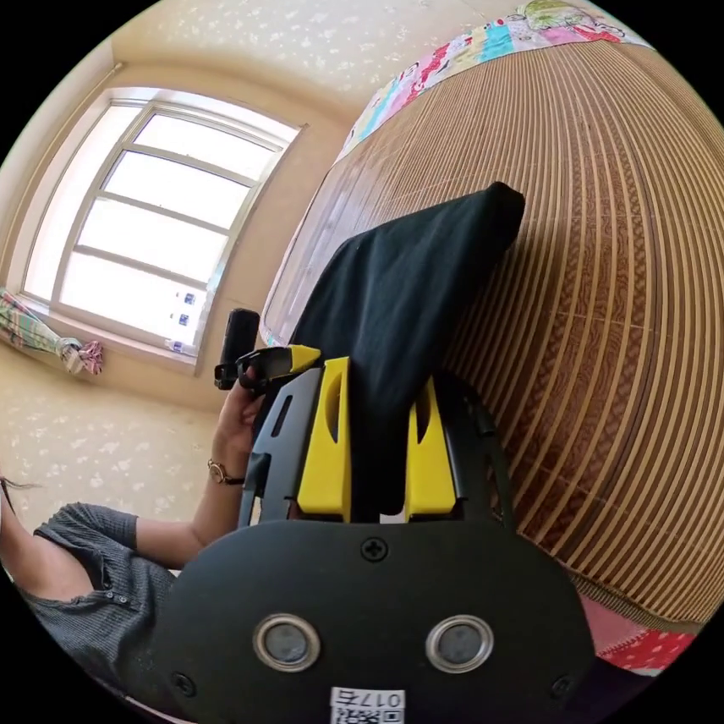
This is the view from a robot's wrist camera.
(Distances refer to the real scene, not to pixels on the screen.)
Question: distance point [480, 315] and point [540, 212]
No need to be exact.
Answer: 0.10 meters

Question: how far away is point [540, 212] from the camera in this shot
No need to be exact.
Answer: 0.14 meters

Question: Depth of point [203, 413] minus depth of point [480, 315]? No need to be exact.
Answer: 1.31 meters

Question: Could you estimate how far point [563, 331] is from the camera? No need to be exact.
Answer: 0.11 meters

